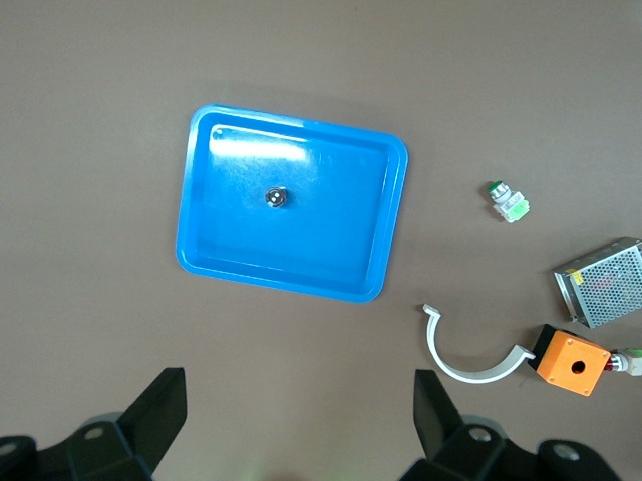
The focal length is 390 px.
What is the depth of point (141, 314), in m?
0.662
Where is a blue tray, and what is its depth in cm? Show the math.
Location: (322, 245)
Edges: (184, 185), (395, 222)
Size in the image = √((395 − 184)² + (222 − 185)²) = 214 px
Real size ≈ 33.2 cm
Depth = focal length × real size ÷ size in the image = 390 × 33.2 ÷ 214 = 60.5 cm
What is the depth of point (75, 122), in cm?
61.5
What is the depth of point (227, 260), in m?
0.642
